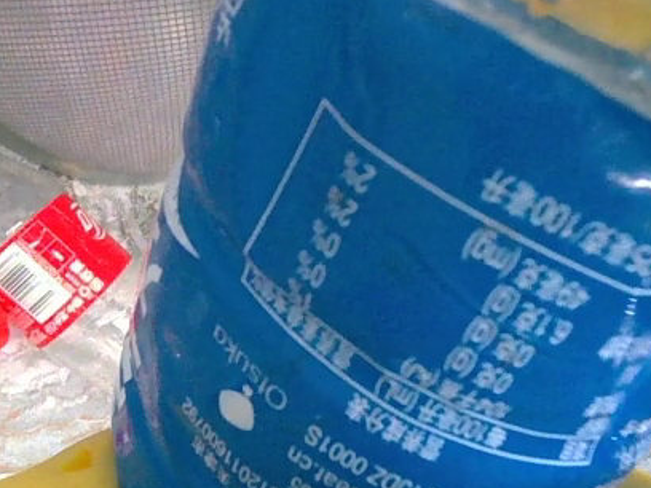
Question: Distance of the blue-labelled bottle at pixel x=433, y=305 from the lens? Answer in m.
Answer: Approximately 0.05 m

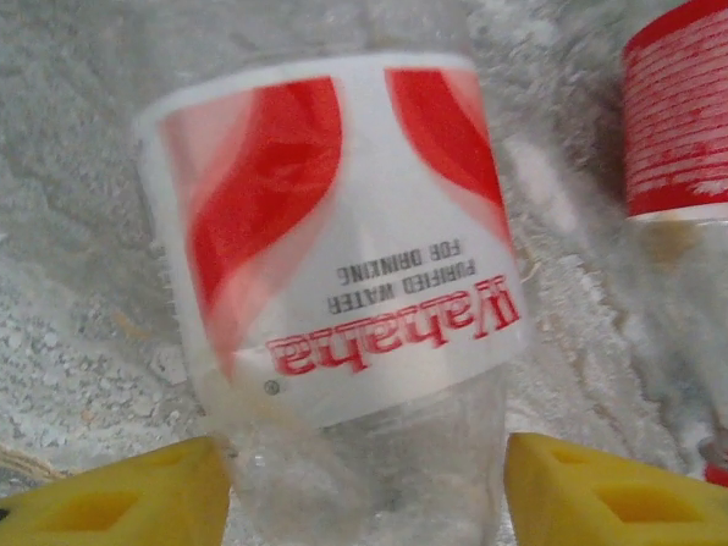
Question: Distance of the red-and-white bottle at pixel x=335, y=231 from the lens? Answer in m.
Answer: Approximately 0.07 m

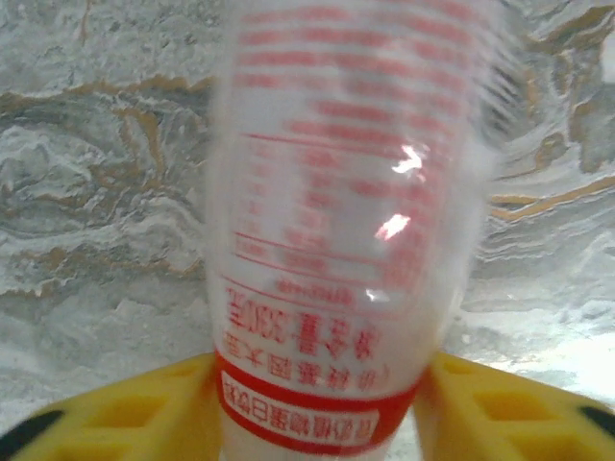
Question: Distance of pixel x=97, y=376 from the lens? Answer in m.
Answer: Approximately 0.12 m

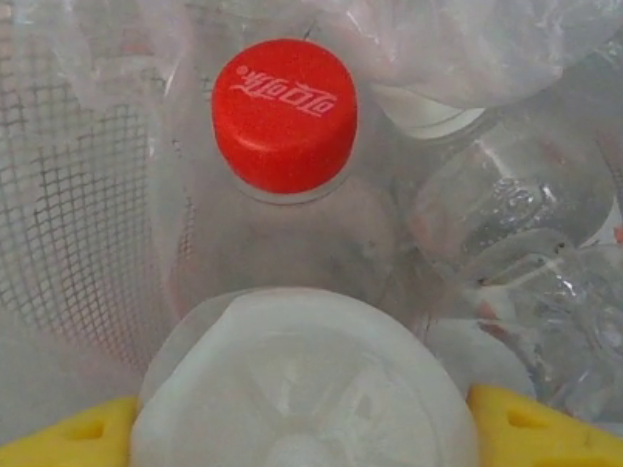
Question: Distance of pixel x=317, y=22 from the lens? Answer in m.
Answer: Approximately 0.12 m

